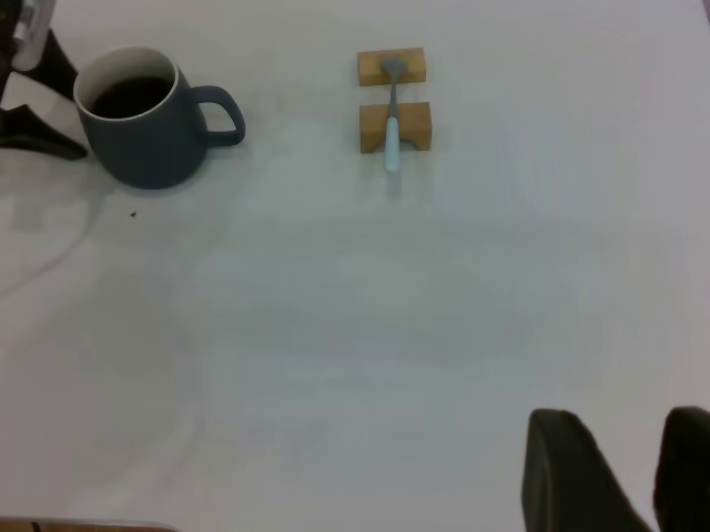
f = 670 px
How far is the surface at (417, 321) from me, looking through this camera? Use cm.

It's roughly 51.0 cm from the lens.

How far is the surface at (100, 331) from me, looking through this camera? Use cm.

It's roughly 51.0 cm from the lens.

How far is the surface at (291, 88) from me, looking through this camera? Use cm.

It's roughly 62.6 cm from the lens.

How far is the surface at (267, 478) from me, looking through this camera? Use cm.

It's roughly 45.6 cm from the lens.

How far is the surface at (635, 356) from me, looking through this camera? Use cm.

It's roughly 49.4 cm from the lens.

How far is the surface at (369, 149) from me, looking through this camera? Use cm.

It's roughly 58.5 cm from the lens.

